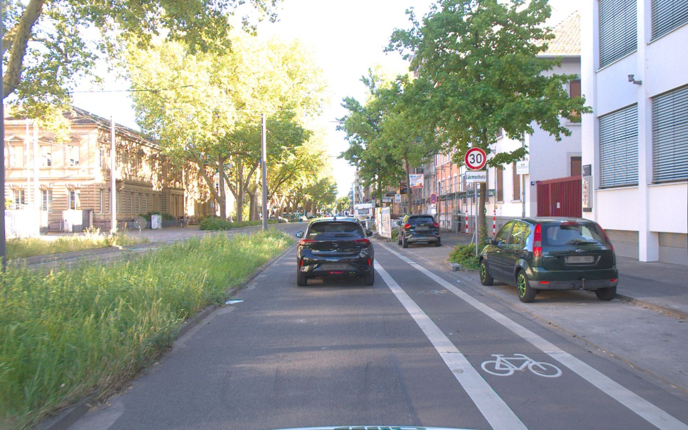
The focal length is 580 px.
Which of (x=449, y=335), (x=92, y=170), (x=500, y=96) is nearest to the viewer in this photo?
(x=449, y=335)

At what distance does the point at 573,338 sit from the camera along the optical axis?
24.3 feet

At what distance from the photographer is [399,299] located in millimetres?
10505

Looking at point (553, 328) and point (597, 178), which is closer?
point (553, 328)

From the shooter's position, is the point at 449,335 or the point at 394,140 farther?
the point at 394,140

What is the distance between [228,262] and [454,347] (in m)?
7.51

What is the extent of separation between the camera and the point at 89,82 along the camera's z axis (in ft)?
86.8

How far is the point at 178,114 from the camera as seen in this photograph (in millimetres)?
56563

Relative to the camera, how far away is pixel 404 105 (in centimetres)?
1558

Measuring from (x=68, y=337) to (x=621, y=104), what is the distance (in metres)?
17.0

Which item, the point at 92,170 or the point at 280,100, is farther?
the point at 280,100

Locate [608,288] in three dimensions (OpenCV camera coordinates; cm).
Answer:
(461, 131, 1030)

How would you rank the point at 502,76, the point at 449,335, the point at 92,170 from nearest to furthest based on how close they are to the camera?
the point at 449,335
the point at 502,76
the point at 92,170

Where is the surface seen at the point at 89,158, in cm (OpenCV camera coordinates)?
(-2590, -507, 5757)

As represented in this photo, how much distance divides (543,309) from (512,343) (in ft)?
9.13

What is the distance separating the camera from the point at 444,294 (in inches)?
445

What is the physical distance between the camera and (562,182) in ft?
75.2

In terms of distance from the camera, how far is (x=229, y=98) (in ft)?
204

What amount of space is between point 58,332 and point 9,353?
1.22 meters

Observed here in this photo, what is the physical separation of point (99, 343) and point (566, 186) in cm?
2048

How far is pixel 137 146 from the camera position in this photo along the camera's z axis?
7000 centimetres

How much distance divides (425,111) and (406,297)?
6.58 metres

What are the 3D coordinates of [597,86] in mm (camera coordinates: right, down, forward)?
(8179, -3941, 19087)
